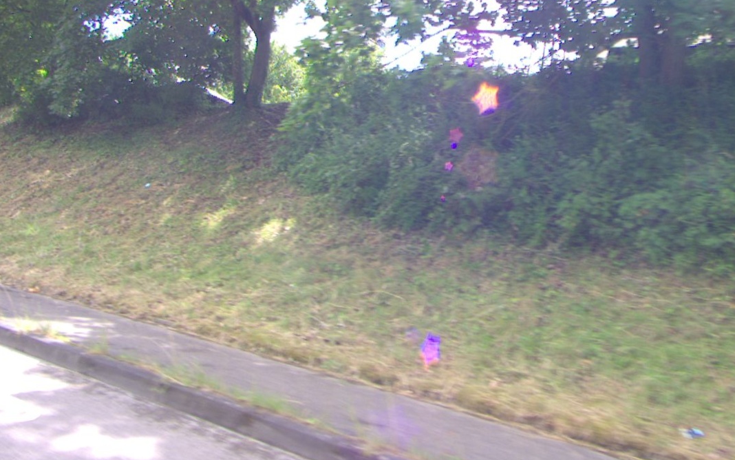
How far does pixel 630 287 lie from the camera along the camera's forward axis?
286 inches

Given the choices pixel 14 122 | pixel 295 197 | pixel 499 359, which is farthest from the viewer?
pixel 14 122

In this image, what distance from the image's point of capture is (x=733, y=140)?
9.09 m

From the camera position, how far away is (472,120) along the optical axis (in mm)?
10735

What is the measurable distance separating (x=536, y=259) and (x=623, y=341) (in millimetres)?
2049

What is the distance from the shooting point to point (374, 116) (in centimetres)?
1310

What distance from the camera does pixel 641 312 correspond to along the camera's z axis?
22.1ft

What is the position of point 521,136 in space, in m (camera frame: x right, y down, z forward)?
(2.62, -1.53, 11.35)

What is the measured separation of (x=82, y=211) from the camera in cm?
1338

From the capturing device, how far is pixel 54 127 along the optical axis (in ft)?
67.5

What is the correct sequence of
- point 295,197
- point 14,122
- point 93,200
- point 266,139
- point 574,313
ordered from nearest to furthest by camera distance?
point 574,313 → point 295,197 → point 93,200 → point 266,139 → point 14,122

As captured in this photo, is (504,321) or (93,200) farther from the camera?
(93,200)

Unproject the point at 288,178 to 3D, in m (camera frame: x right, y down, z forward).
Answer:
(-1.42, -0.91, 12.69)

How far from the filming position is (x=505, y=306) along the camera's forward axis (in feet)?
23.8

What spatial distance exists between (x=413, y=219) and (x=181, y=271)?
3296 mm

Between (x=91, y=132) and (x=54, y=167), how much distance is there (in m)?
3.01

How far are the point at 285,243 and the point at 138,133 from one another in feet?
30.2

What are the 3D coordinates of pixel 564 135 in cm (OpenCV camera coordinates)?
(277, -127, 932)

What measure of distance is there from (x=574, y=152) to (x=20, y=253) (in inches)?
342

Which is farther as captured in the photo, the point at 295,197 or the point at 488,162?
the point at 295,197

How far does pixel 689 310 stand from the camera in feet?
21.6

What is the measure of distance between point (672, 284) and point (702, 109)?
4.05 m
